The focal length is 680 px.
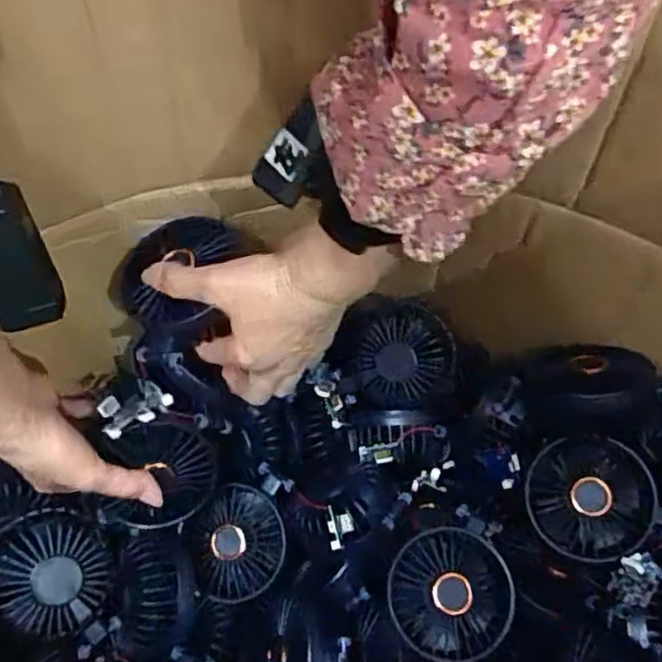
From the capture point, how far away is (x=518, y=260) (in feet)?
1.667

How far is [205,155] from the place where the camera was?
43.6cm

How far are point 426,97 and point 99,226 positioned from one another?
261mm

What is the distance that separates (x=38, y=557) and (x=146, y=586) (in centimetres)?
8.3

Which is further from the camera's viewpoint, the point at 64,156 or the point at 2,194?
the point at 64,156

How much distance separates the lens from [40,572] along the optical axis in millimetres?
452

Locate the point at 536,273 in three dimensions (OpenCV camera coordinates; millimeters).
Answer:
(150, -42, 502)

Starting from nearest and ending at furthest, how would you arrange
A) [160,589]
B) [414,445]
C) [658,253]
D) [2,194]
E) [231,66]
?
1. [2,194]
2. [231,66]
3. [658,253]
4. [160,589]
5. [414,445]

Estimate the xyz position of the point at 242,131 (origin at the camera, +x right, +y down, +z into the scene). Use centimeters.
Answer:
(-5.5, -12.4, 42.5)

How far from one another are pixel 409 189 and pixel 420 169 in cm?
1.1

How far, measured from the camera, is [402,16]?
264 millimetres

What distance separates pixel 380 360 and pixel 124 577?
0.827ft

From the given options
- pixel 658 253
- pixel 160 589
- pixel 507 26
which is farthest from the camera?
pixel 160 589

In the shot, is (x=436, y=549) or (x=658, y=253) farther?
(x=436, y=549)

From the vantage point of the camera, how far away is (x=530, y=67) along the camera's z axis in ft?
0.827

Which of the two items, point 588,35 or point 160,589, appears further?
point 160,589

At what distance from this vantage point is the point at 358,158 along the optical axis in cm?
30.8

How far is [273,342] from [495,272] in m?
0.200

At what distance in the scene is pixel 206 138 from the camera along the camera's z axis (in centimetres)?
42.4

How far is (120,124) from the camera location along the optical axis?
1.307ft

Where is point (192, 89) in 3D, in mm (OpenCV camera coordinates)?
(-80, -138, 392)

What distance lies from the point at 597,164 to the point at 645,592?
285mm

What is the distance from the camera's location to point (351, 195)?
1.066 ft
